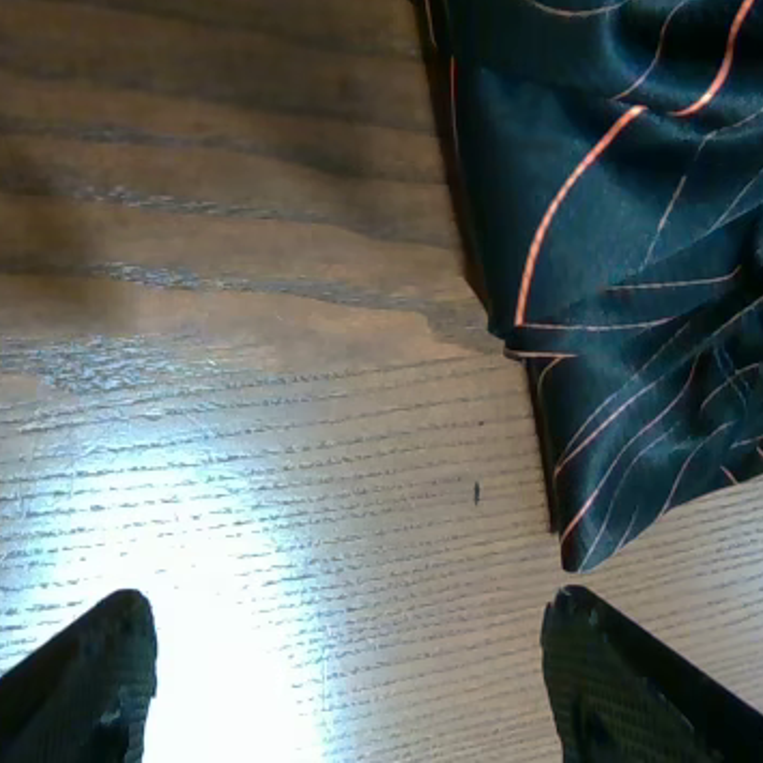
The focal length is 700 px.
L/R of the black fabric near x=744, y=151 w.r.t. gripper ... Right
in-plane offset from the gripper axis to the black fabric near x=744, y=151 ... 8.3 cm to the right, 5.1 cm up
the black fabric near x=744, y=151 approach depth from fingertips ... 8.2 cm
